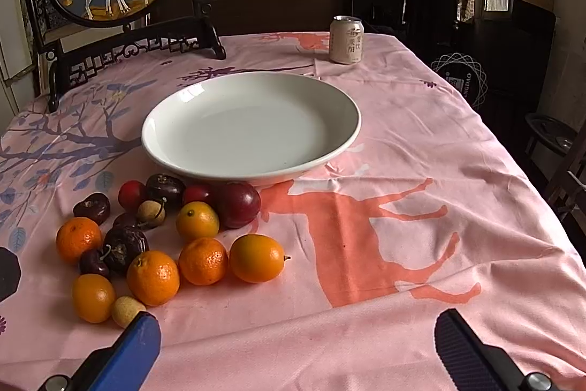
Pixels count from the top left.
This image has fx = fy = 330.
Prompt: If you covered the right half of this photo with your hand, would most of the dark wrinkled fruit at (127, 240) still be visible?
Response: yes

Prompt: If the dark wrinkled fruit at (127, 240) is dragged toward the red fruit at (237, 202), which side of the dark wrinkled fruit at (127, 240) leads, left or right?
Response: right

